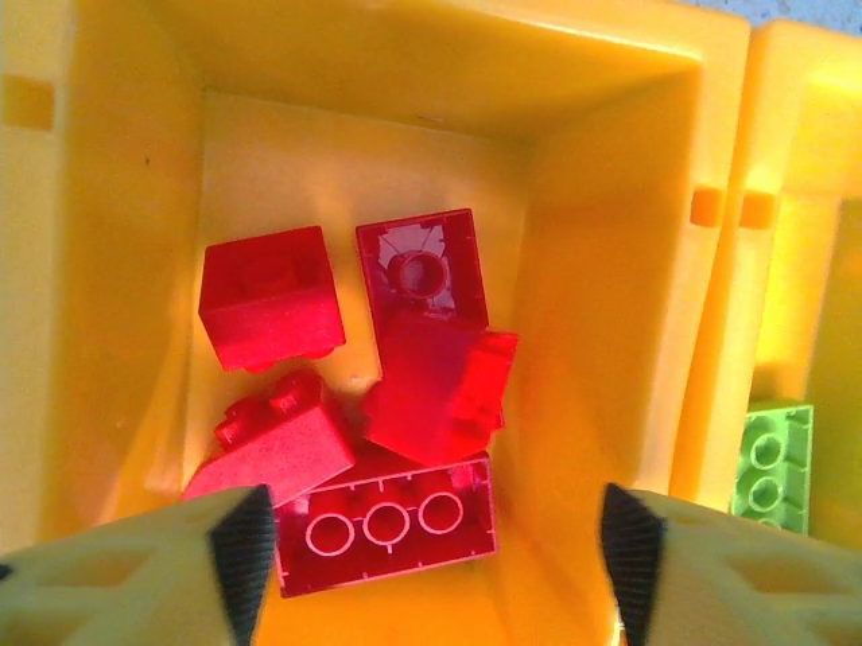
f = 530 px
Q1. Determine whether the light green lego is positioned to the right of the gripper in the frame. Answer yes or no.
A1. Yes

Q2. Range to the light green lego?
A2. Looks like 18.7 cm.

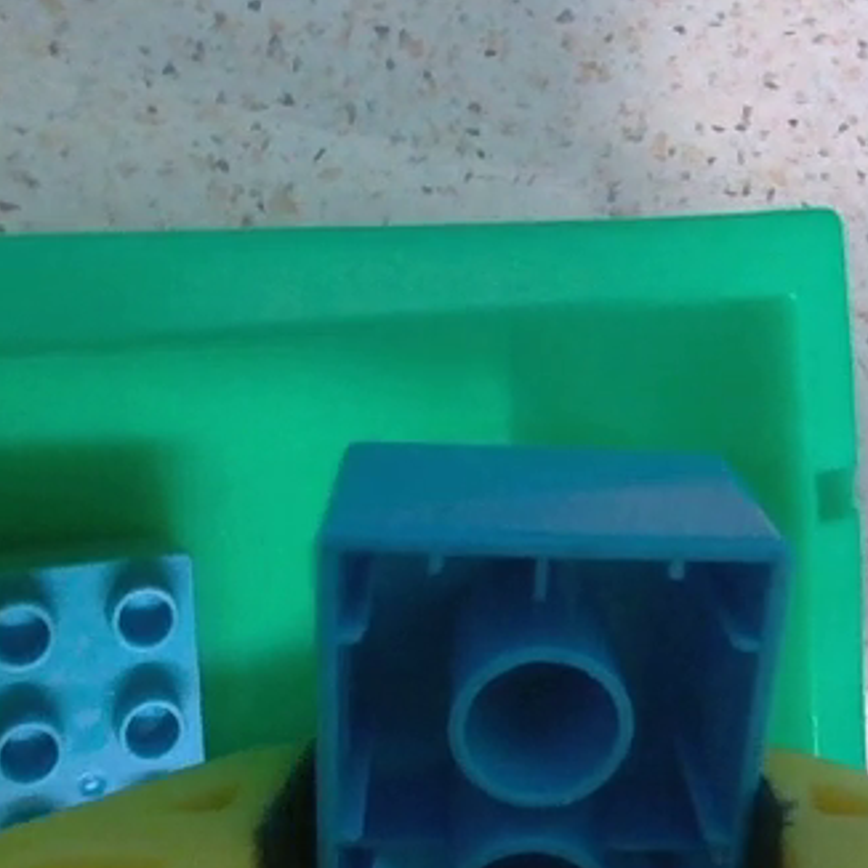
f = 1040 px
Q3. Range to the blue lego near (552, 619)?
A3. Looks like 7.8 cm.

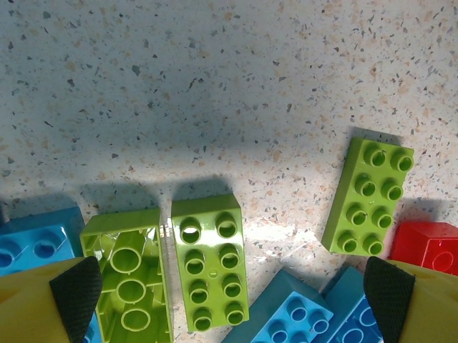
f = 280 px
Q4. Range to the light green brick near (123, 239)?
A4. Looks like 12.3 cm.

